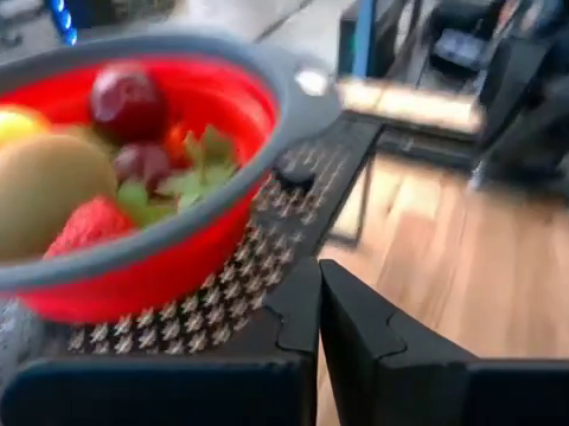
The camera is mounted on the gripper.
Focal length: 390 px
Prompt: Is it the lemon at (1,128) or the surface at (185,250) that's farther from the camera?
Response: For the lemon at (1,128) versus the surface at (185,250), the deeper object is the lemon at (1,128).

